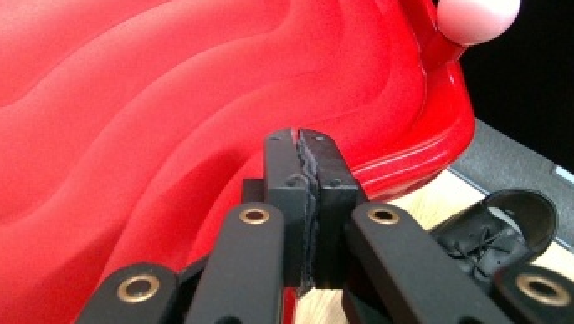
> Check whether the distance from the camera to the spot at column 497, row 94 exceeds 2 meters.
no
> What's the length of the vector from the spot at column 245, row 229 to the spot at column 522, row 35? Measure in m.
1.325
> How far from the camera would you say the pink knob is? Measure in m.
0.147
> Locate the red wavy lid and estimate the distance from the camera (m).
column 114, row 121, 0.091 meters
